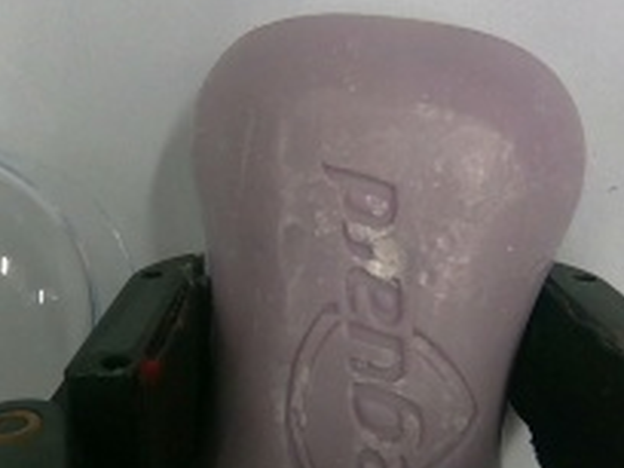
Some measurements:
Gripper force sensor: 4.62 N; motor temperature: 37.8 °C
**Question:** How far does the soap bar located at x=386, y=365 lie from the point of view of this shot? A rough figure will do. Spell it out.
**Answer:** three inches

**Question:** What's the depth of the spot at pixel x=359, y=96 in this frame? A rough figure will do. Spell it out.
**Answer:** three inches

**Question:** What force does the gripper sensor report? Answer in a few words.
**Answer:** 4.62 N

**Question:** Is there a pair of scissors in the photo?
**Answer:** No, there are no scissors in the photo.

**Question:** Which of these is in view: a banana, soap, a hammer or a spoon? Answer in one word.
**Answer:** Soap

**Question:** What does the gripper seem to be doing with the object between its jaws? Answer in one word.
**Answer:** Grasping

